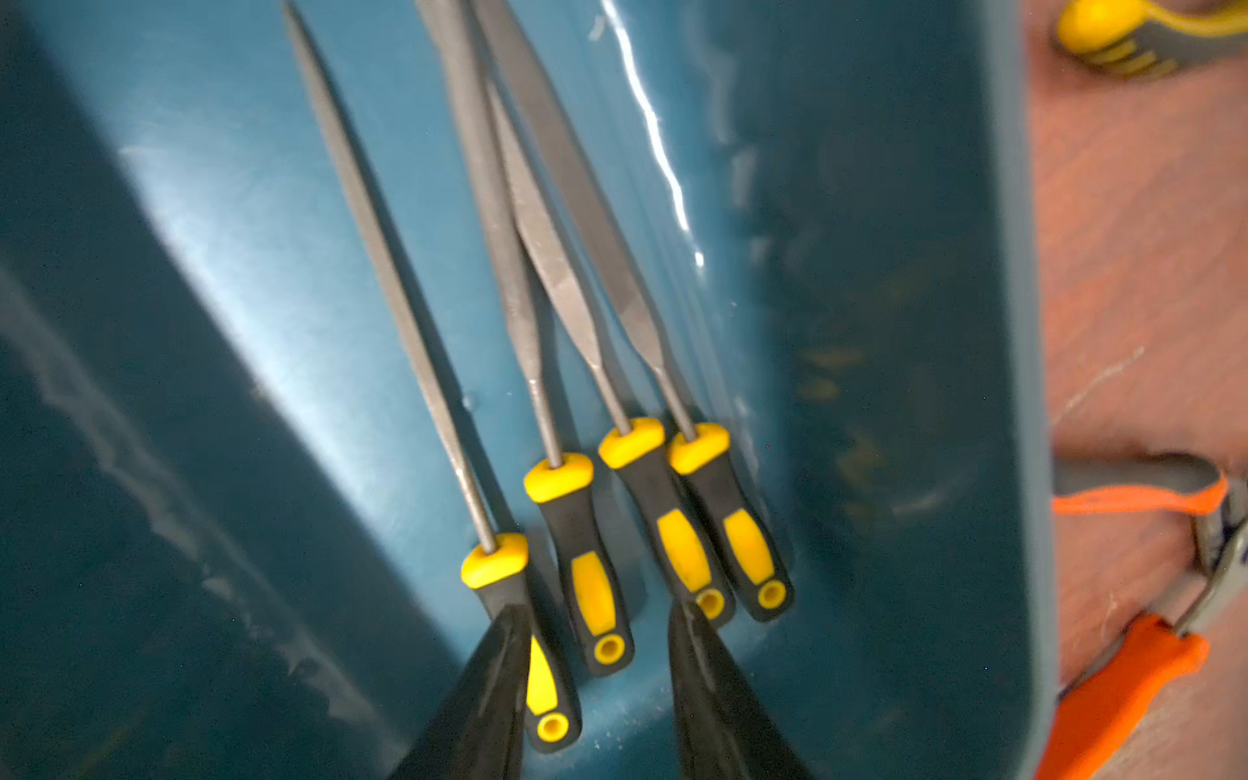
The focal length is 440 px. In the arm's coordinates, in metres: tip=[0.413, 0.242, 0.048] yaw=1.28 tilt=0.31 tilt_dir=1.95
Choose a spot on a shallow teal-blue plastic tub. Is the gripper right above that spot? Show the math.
Shallow teal-blue plastic tub: at (244, 621)
Going straight down, the gripper lands at: (595, 586)
Gap right in the picture ~ -0.084 m
Gap up in the picture ~ -0.006 m
Picture right, in the arm's axes = (cos(yaw), sin(yaw)) = (cos(1.28), sin(1.28)) = (0.287, 0.958)
Picture up, in the arm's axes = (-sin(yaw), cos(yaw)) = (-0.958, 0.287)
Move = gap right * picture right + gap up * picture up = -0.084 * (0.287, 0.958) + (-0.006) * (-0.958, 0.287) = (-0.018, -0.082) m
New position = tip + move = (0.413, 0.242) + (-0.018, -0.082) = (0.395, 0.160) m
Length of the move = sqrt((-0.018)**2 + (-0.082)**2) = 0.084 m
Lined up (within 0.02 m)? 0.084 >= 0.02, so no
